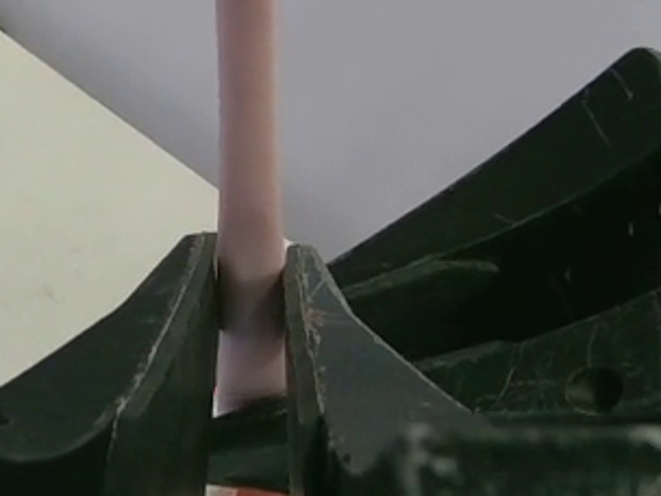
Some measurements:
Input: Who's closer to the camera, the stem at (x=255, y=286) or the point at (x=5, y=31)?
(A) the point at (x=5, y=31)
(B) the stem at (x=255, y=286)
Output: (B) the stem at (x=255, y=286)
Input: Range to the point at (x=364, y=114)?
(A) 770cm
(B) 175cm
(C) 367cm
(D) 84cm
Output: (D) 84cm
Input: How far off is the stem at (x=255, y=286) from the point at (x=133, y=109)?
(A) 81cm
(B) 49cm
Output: (A) 81cm
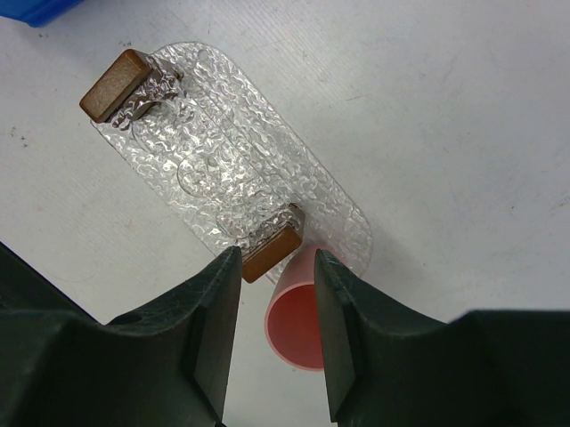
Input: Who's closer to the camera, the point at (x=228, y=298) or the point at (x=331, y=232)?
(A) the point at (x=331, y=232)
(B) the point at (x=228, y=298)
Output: (B) the point at (x=228, y=298)
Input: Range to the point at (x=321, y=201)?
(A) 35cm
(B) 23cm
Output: (A) 35cm
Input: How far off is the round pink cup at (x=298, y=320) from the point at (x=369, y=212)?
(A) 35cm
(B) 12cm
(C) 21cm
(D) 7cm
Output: (B) 12cm
